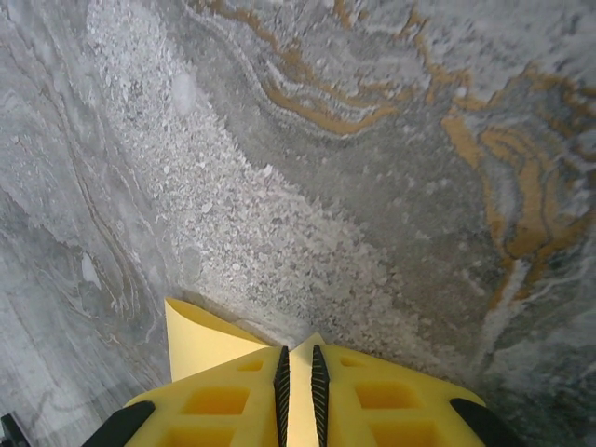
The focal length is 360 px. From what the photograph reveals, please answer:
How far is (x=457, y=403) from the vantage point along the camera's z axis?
2.41 inches

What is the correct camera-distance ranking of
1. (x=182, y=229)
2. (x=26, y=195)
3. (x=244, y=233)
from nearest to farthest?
(x=244, y=233) → (x=182, y=229) → (x=26, y=195)

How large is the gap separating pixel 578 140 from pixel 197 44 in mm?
91

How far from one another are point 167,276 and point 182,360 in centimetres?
3.4

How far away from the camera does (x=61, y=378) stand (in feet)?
0.90

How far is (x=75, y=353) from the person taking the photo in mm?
238

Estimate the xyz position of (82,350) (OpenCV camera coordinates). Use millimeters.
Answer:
(-137, 80, 228)

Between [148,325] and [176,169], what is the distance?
0.254ft

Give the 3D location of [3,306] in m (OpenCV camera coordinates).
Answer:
(-0.300, 0.084, 0.364)

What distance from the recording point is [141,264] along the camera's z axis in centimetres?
15.0

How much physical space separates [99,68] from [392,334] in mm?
140

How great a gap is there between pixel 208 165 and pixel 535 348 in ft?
0.30

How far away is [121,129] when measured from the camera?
13.6cm

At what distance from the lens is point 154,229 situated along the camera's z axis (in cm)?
13.6

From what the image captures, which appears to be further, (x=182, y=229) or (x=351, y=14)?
(x=182, y=229)

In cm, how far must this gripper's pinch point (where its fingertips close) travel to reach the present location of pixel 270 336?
1.6

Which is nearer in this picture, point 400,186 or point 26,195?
point 400,186

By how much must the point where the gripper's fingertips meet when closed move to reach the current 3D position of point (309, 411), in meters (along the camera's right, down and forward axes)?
(0.002, 0.017, 0.008)

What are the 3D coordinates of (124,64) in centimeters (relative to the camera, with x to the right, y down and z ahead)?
(-6.1, -5.5, 12.5)

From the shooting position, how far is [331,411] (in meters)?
0.07

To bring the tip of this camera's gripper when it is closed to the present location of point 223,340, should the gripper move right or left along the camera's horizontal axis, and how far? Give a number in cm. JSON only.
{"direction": "left", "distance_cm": 2.6}

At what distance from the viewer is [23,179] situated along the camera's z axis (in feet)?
0.75

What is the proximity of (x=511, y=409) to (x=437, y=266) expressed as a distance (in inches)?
1.15

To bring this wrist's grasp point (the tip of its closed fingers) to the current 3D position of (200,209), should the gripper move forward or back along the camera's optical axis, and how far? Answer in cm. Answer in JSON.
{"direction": "forward", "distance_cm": 2.2}

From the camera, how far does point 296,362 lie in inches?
3.93

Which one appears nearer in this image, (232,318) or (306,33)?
(306,33)

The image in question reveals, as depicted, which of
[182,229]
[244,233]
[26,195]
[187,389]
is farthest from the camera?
[26,195]
